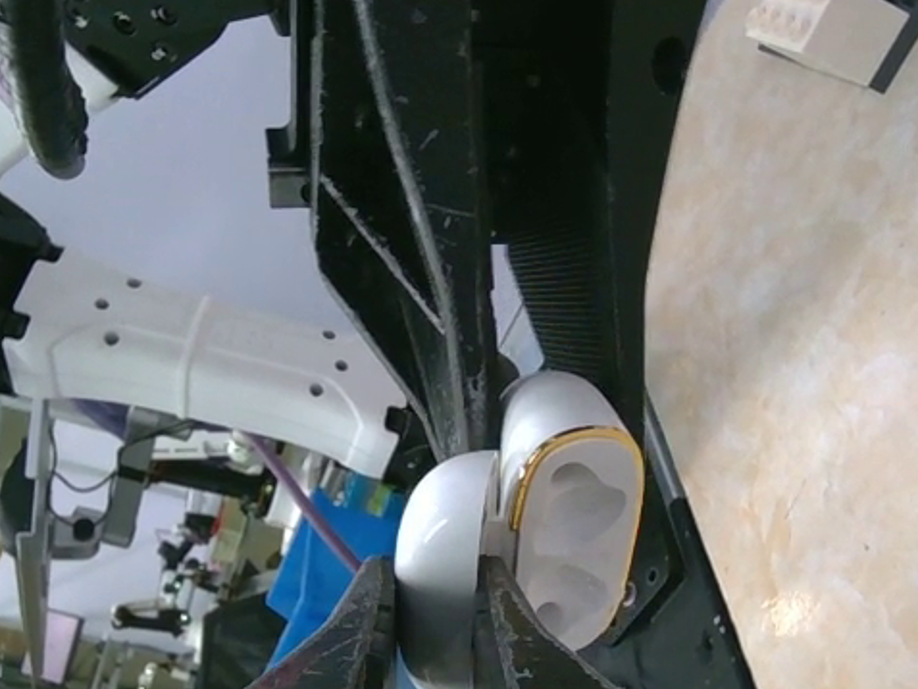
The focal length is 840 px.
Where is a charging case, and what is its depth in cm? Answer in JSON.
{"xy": [534, 505], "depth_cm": 13.2}
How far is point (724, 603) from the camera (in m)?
0.394
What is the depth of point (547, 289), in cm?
16.8
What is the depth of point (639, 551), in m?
0.460
